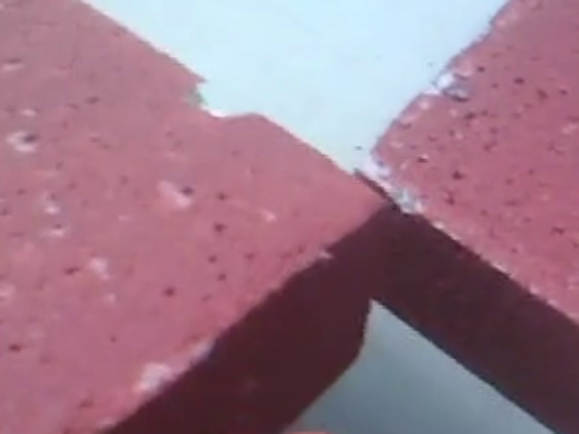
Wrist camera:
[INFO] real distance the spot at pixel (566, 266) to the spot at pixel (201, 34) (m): 0.13
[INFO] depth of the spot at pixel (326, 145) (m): 0.25
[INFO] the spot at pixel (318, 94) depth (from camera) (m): 0.26
